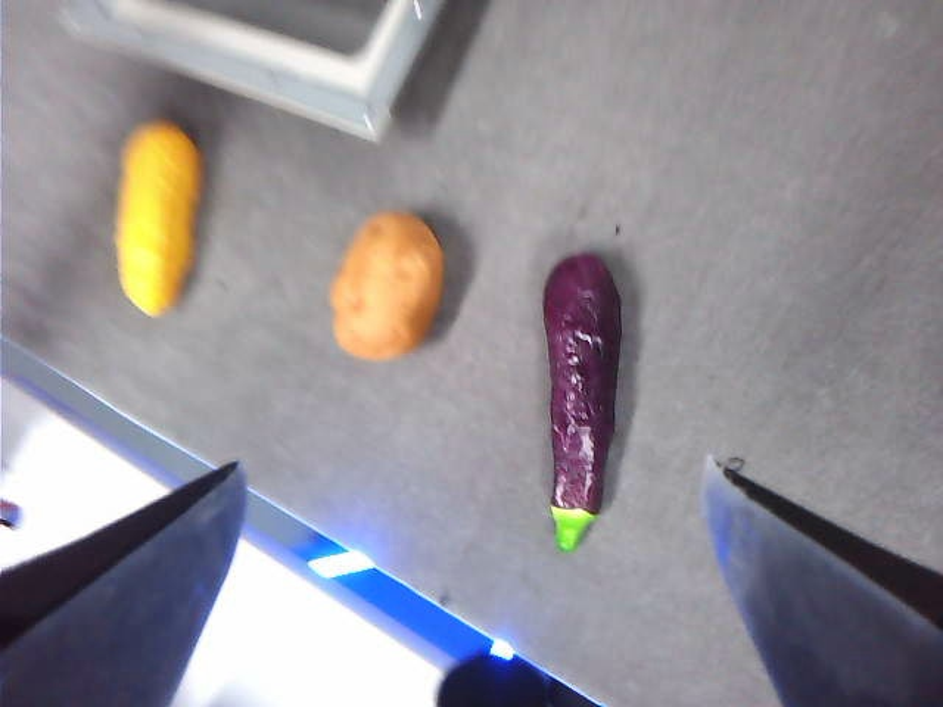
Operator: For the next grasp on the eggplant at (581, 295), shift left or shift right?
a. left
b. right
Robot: b.
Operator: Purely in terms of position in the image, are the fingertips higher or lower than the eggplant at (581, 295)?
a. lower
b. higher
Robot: a.
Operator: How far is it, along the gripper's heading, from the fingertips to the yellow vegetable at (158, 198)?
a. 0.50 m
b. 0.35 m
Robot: b.
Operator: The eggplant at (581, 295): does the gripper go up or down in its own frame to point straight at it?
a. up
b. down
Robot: b.
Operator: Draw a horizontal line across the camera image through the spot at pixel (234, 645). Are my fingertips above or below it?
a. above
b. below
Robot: a.
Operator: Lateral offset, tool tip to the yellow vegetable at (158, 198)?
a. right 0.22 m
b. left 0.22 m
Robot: b.
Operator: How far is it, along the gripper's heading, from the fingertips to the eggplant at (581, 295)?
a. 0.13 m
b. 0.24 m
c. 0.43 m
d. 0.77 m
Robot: b.
